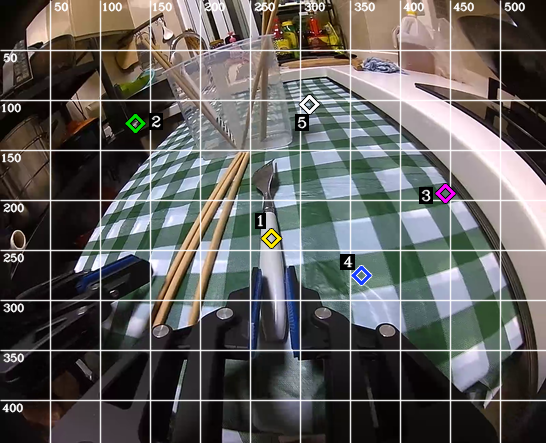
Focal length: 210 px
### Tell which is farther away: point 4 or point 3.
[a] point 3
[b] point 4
a

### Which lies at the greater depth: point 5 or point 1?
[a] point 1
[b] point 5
b

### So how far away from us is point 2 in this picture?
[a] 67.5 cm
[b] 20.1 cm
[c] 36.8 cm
a

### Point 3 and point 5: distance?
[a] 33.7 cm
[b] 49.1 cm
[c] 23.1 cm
a

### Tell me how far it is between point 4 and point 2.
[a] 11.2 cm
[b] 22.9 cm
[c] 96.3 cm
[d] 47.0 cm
c

